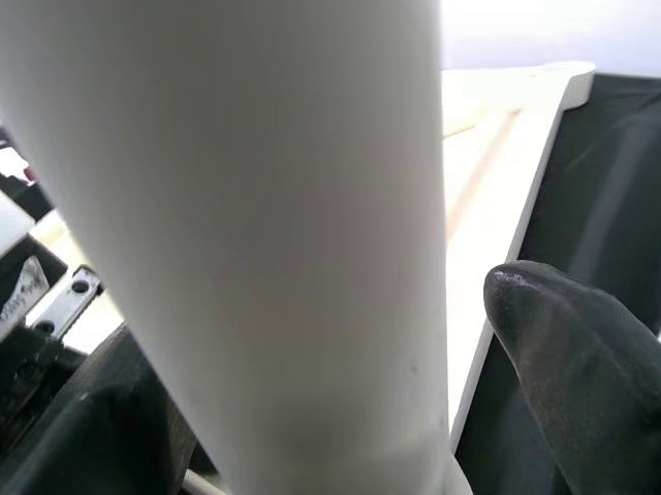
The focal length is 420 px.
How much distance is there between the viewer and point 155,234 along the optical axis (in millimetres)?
51

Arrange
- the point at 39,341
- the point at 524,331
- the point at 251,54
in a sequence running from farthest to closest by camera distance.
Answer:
the point at 39,341 → the point at 524,331 → the point at 251,54

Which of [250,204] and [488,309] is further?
[488,309]

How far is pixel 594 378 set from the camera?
0.06 metres

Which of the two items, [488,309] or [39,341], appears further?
[39,341]

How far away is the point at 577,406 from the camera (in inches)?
2.62

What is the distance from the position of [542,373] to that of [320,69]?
0.06m

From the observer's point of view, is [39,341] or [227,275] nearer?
[227,275]

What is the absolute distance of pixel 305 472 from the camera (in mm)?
64

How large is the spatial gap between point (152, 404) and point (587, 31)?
0.48 metres

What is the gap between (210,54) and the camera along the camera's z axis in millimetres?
43

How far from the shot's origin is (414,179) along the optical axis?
5.5 cm

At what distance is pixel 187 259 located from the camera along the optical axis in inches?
2.09

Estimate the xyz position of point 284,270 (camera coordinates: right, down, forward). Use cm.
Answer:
(-0.6, 0.3, 5.5)

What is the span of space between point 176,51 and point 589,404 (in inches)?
2.91

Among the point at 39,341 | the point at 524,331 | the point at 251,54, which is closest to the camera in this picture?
the point at 251,54

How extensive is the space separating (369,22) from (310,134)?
0.01m

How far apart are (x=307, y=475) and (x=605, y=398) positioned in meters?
0.05

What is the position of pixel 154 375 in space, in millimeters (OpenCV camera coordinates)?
(-26, 20, 63)

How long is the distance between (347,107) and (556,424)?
0.06 metres

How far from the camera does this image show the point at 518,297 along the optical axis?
0.267 ft

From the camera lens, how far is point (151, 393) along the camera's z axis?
0.06 m

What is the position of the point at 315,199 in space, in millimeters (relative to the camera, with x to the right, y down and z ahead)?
(-2, -6, 52)
